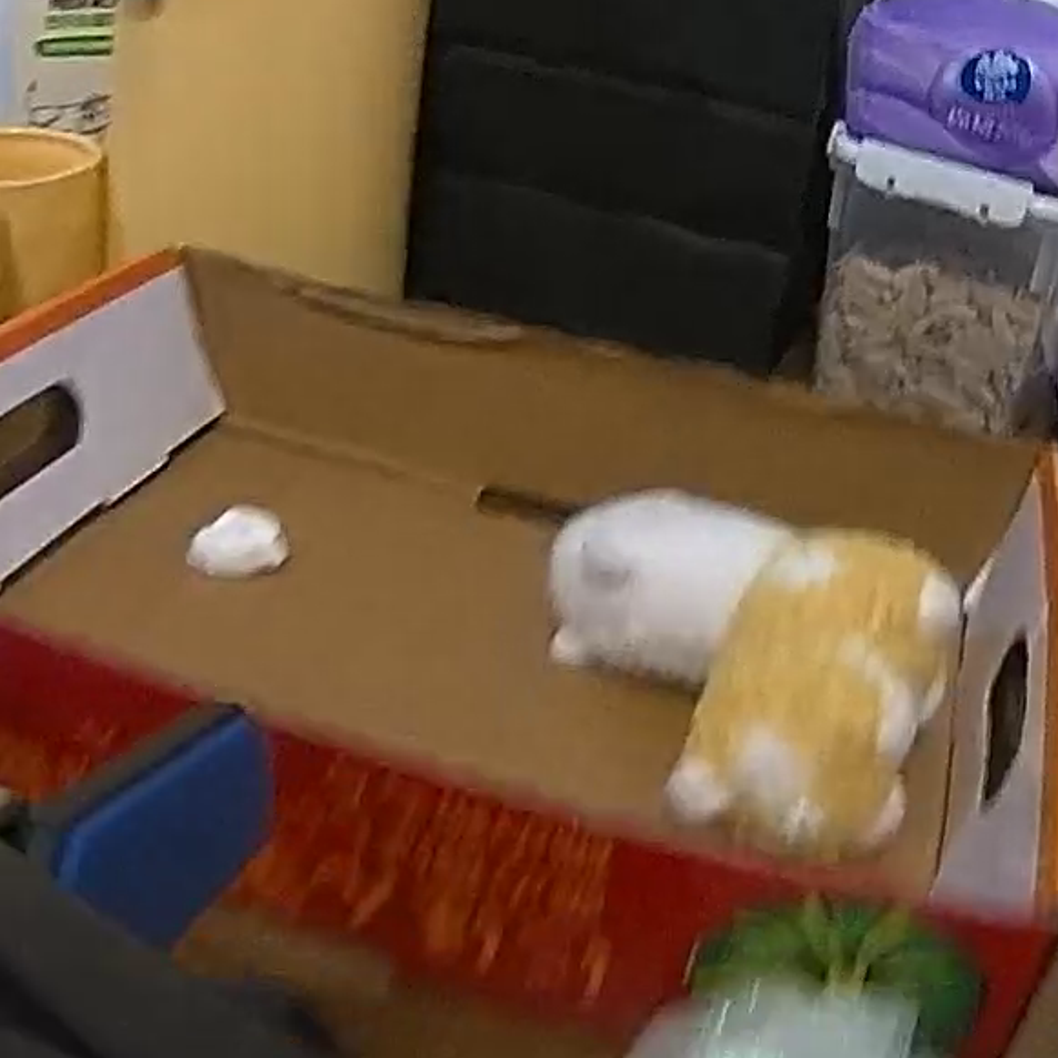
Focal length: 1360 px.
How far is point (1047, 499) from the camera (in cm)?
40.8
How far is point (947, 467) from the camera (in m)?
0.444
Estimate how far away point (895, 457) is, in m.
0.446
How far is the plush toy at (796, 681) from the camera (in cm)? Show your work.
Real span ≈ 5.6 cm
Edges: (716, 653), (920, 725)
Apparent span = √((920 - 716)² + (725 - 653)²) = 216 px
Distance from the camera = focal length · real span / apparent span = 1360 · 5.6 / 216 = 35.3 cm
